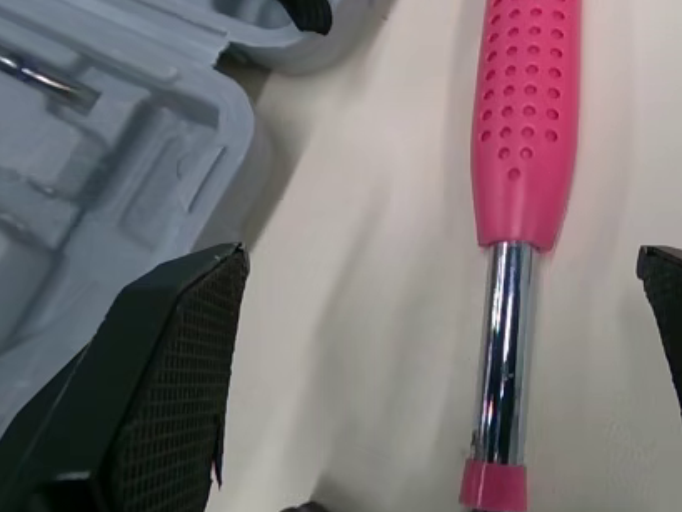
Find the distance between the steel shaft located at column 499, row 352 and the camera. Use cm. 12.3 cm.
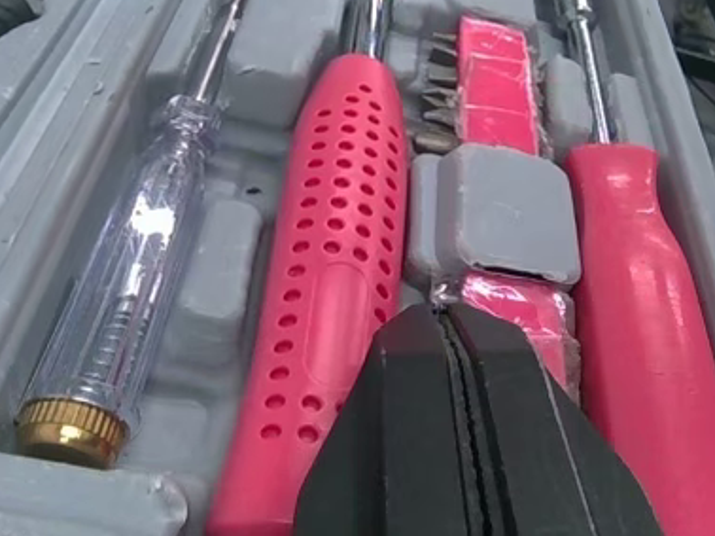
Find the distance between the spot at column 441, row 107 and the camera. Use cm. 14.9 cm.
